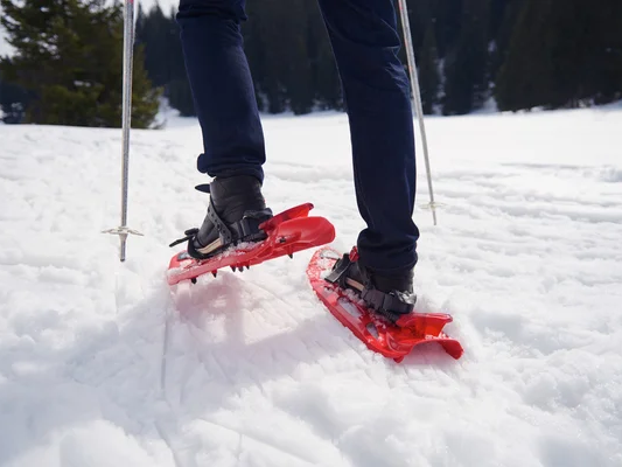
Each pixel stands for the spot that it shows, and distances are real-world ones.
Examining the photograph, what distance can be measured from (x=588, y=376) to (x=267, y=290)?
0.97 meters

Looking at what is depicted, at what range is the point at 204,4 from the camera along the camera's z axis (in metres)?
1.32

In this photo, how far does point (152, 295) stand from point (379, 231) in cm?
76

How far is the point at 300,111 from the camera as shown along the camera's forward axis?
40644 millimetres

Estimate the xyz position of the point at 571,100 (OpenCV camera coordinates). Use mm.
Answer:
(16726, -8508, 27732)

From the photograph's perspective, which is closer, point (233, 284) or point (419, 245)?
point (233, 284)

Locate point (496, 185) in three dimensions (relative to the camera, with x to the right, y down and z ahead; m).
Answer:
(1.26, -0.33, 2.94)

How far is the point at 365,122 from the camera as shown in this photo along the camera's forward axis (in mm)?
1157

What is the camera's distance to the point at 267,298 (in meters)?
1.48

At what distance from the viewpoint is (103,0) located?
1776 centimetres

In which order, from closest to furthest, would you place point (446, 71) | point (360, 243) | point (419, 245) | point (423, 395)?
point (423, 395)
point (360, 243)
point (419, 245)
point (446, 71)

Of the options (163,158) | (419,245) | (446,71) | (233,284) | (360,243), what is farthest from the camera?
(446,71)

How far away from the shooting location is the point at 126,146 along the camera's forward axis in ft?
5.33

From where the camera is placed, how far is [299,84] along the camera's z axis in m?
39.9

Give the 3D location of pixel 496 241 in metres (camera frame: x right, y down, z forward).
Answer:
(0.86, 0.04, 2.01)

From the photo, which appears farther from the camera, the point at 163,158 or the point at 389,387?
the point at 163,158

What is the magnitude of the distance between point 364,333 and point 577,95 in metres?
32.6

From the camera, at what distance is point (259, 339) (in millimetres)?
1238

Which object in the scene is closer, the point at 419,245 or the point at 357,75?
the point at 357,75

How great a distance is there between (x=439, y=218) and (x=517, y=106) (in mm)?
31223

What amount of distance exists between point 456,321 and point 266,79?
42271 mm

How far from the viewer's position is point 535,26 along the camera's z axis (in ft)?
93.8

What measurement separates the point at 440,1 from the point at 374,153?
5119 cm
